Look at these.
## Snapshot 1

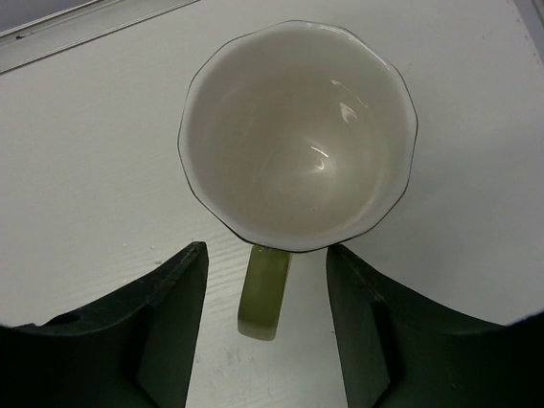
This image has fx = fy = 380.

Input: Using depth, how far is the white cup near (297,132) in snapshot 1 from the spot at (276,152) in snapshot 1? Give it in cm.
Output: 1.2
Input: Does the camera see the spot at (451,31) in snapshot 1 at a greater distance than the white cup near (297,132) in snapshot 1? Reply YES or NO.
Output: YES
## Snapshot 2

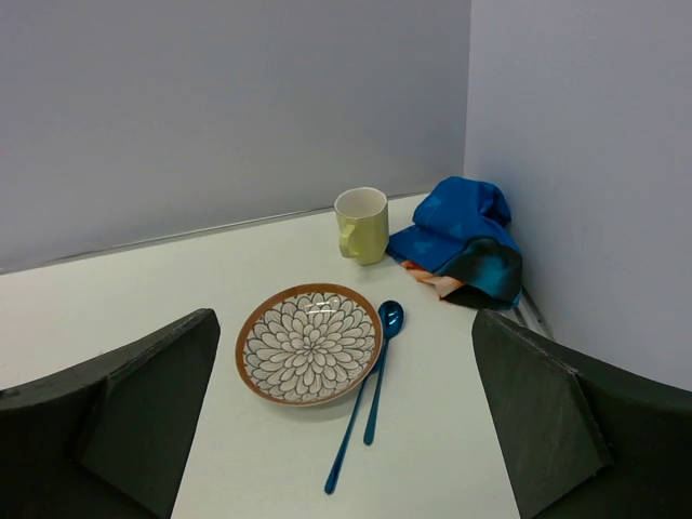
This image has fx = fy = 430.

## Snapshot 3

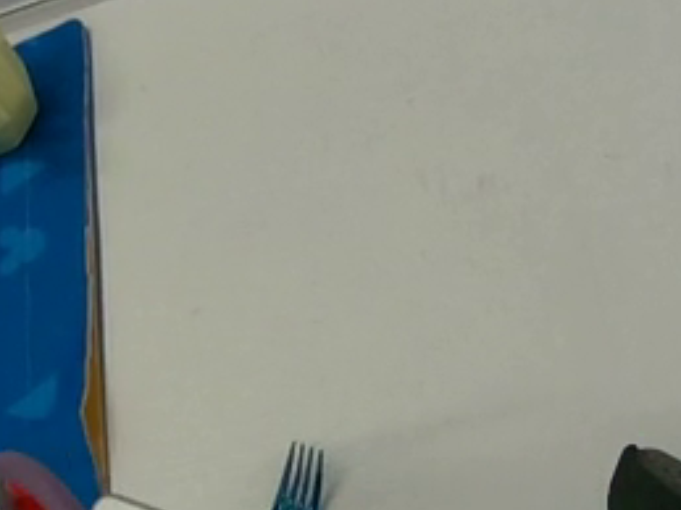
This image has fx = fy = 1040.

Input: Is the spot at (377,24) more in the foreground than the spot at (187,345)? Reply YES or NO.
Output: NO
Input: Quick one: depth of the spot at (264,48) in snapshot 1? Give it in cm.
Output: 14.1
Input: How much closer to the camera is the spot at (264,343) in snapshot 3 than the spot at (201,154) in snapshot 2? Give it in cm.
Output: 23.0
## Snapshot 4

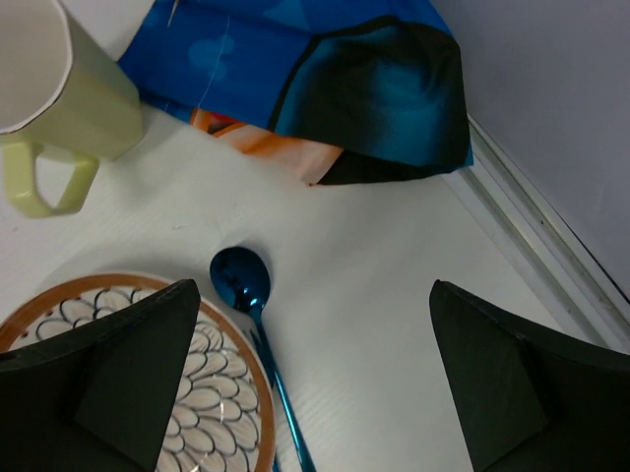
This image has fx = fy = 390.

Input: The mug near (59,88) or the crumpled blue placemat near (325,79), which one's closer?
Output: mug
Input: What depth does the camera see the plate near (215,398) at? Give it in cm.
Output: 28.4
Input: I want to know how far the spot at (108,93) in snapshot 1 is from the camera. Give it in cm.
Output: 26.0
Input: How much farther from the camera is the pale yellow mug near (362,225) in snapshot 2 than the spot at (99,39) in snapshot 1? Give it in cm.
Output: 38.4
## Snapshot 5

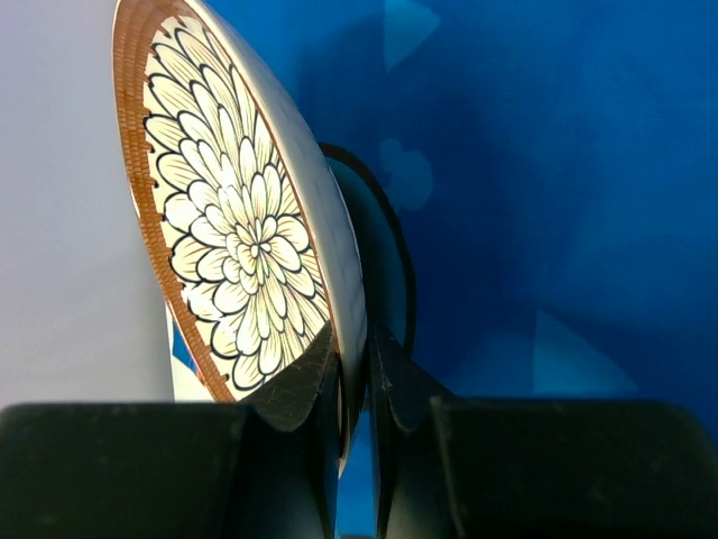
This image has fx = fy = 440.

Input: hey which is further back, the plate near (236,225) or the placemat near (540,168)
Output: plate
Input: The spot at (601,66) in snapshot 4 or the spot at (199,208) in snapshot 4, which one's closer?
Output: spot at (601,66) in snapshot 4
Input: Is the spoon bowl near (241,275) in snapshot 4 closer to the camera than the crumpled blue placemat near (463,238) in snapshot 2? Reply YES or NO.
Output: YES
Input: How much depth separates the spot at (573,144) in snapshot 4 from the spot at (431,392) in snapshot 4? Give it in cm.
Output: 4.0
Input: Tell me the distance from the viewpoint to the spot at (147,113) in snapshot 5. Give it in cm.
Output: 21.7
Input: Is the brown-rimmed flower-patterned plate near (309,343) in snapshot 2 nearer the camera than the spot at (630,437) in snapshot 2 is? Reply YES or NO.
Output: NO
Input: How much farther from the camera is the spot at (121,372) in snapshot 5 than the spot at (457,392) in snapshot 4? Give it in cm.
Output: 46.7
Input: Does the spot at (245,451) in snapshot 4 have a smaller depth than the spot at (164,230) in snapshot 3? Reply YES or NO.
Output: YES
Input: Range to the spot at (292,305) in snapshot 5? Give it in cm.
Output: 19.2
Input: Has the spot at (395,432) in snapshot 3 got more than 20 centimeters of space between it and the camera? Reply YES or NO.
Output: YES
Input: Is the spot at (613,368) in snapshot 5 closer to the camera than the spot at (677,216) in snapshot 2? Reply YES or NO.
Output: YES
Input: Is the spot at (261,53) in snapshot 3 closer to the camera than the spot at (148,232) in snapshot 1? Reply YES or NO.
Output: NO
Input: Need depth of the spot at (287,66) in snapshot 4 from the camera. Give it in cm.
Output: 27.2
